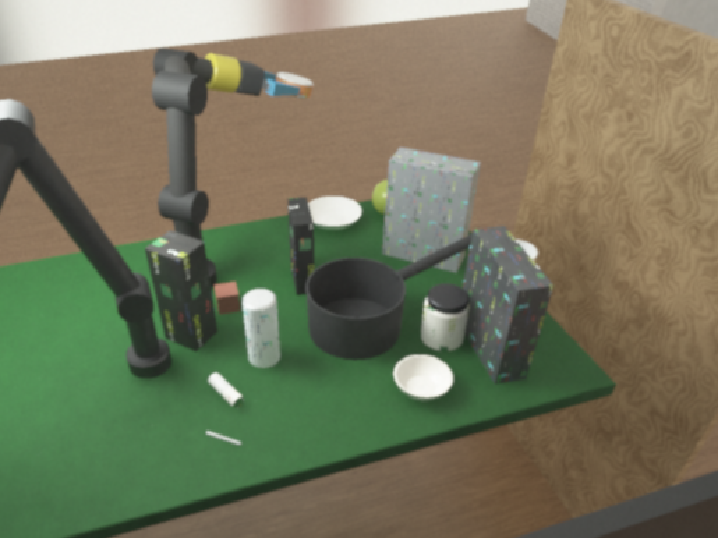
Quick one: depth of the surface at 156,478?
about 84.6 cm

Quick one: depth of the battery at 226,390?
about 95.9 cm

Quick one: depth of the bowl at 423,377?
about 102.3 cm

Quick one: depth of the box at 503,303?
about 95.6 cm

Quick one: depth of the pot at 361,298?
about 118.2 cm

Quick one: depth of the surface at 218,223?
about 288.3 cm

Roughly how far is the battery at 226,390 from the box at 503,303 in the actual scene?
about 44.9 cm

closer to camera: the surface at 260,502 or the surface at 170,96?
the surface at 170,96

